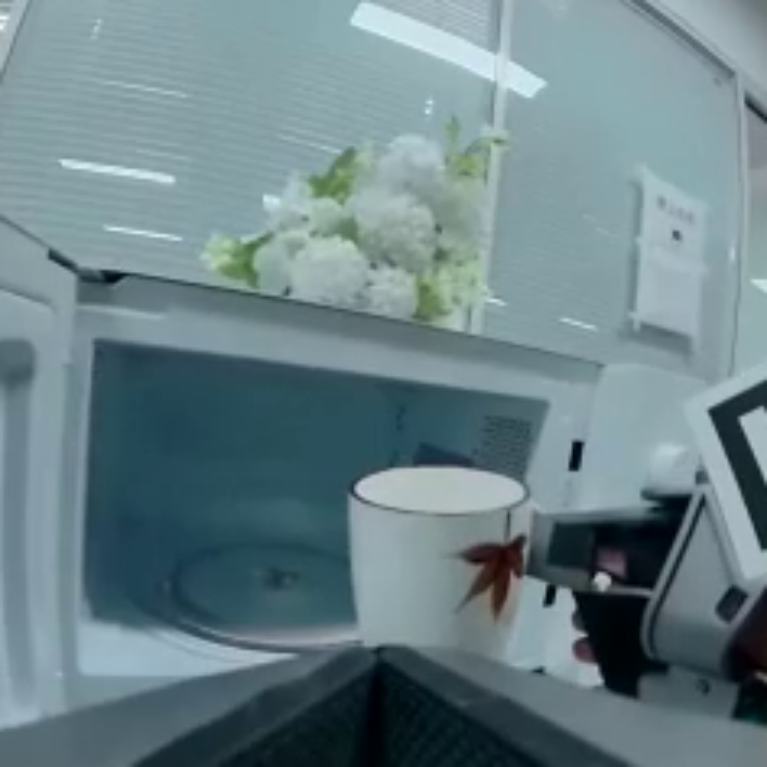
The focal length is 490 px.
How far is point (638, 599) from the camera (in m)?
0.165
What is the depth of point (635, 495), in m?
0.316
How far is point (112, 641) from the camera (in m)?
0.259
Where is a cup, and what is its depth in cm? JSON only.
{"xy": [437, 534], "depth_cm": 16.8}
